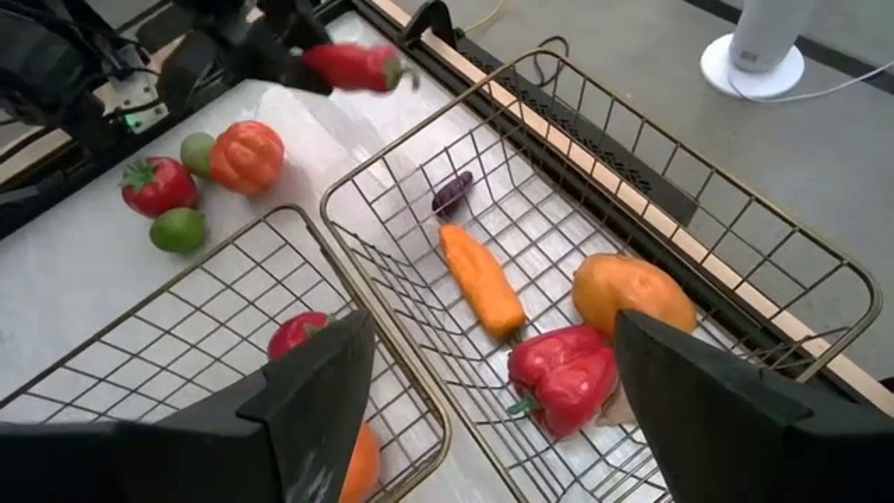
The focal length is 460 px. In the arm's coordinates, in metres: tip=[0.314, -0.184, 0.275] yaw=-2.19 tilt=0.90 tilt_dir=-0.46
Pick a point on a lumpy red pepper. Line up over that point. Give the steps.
Lumpy red pepper: at (562, 377)
Going straight down, the gripper lands at: (536, 457)
Offset right in the picture ≈ 0.022 m
Offset up in the picture ≈ 0.045 m
Picture right, in the arm's axes = (cos(yaw), sin(yaw)) = (cos(-2.19), sin(-2.19)) = (-0.580, -0.814)
Picture up, in the arm's axes = (-sin(yaw), cos(yaw)) = (0.814, -0.580)
Move = offset right × picture right + offset up × picture up = 0.022 × (-0.580, -0.814) + 0.045 × (0.814, -0.580) = (0.024, -0.044) m
New position = tip + move = (0.314, -0.184) + (0.024, -0.044) = (0.338, -0.228) m
Distance to move = √(0.024² + (-0.044)²) = 0.050 m
Lined up before moving (within 0.02 m)? 0.050 ≥ 0.02, so no
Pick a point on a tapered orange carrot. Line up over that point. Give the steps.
Tapered orange carrot: at (481, 284)
Going straight down, the gripper lands at: (536, 457)
Offset right in the picture ≈ -0.033 m
Offset up in the picture ≈ 0.131 m
Picture right, in the arm's axes = (cos(yaw), sin(yaw)) = (cos(-2.19), sin(-2.19)) = (-0.580, -0.814)
Picture up, in the arm's axes = (-sin(yaw), cos(yaw)) = (0.814, -0.580)
Move = offset right × picture right + offset up × picture up = -0.033 × (-0.580, -0.814) + 0.131 × (0.814, -0.580) = (0.126, -0.049) m
New position = tip + move = (0.314, -0.184) + (0.126, -0.049) = (0.440, -0.233) m
Distance to move = √(0.126² + (-0.049)²) = 0.135 m
Lined up before moving (within 0.02 m)? 0.135 ≥ 0.02, so no
